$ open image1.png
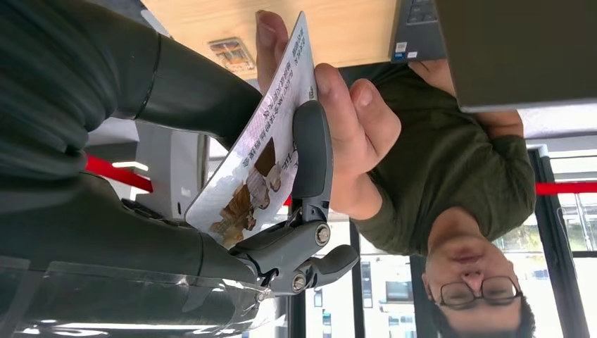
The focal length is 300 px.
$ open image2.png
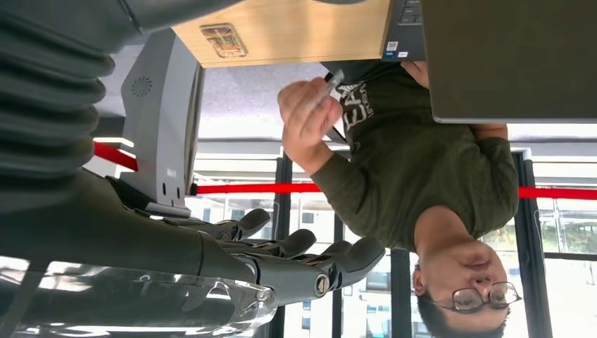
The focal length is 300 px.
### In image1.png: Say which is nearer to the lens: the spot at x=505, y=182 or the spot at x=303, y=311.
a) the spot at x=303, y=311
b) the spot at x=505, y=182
b) the spot at x=505, y=182

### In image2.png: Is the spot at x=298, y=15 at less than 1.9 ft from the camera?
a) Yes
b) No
a) Yes

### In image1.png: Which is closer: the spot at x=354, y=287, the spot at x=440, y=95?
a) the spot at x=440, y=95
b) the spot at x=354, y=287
a) the spot at x=440, y=95

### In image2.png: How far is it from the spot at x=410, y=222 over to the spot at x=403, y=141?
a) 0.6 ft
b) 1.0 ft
a) 0.6 ft

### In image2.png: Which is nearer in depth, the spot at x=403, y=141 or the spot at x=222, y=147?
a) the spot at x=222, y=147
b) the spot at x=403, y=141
b) the spot at x=403, y=141

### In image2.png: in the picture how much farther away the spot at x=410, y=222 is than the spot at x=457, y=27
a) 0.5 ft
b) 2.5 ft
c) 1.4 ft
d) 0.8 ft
c) 1.4 ft

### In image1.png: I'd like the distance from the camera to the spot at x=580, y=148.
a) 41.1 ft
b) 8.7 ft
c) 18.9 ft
b) 8.7 ft

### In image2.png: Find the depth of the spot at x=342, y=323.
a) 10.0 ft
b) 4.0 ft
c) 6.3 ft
a) 10.0 ft

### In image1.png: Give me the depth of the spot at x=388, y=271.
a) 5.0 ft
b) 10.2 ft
b) 10.2 ft

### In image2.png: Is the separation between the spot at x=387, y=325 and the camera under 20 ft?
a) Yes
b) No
a) Yes

